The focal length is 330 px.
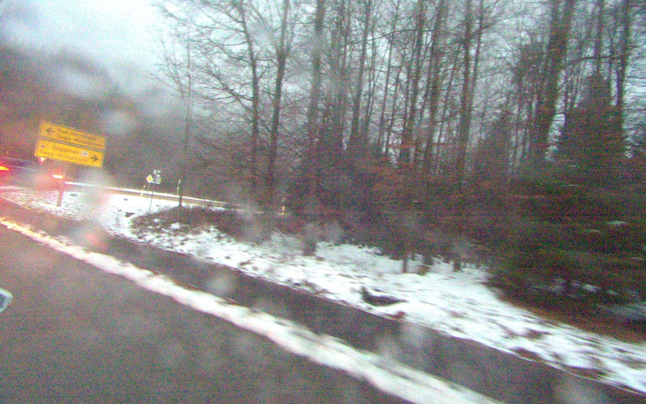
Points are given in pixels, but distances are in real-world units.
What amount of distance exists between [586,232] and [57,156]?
17.2 meters

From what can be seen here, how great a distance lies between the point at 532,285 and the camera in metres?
8.32

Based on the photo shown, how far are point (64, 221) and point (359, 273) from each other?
9383mm

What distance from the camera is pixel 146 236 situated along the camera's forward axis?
11847mm

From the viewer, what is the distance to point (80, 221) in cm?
1093

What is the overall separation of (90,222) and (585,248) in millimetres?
13986

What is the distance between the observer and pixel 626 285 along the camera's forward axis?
18.3 feet

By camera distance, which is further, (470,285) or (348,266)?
(348,266)

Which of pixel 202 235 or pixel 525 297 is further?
pixel 202 235

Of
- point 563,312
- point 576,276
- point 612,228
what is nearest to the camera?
point 612,228

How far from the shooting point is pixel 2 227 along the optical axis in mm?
8325

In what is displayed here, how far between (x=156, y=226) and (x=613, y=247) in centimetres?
1431

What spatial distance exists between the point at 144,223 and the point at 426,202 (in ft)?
37.9

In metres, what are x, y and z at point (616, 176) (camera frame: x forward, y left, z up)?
(6.93, -6.10, 0.69)

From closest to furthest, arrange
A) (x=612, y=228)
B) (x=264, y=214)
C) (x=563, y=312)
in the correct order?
(x=612, y=228)
(x=563, y=312)
(x=264, y=214)

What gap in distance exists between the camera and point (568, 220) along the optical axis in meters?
6.50

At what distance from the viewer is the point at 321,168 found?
363 inches

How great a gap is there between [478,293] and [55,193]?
24027mm

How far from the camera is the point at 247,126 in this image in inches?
545

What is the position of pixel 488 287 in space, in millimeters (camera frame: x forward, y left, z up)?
(7638, -3773, -1692)

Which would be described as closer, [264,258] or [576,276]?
[576,276]

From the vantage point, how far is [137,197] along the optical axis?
30.1 m

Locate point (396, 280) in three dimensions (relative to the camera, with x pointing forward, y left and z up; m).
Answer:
(8.19, -1.78, -1.65)
